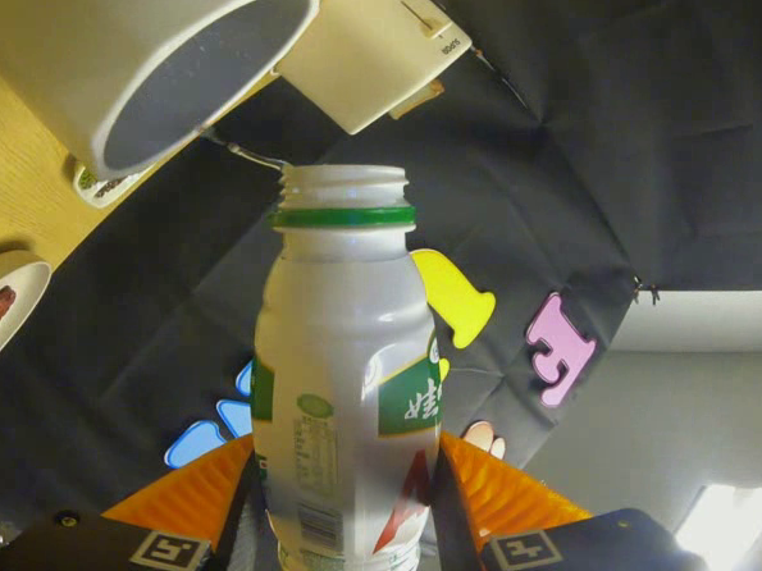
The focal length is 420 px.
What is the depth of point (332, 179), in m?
0.09
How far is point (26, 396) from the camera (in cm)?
54.5
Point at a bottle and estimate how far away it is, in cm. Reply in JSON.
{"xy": [346, 366], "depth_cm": 9.3}
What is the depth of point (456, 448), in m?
0.12
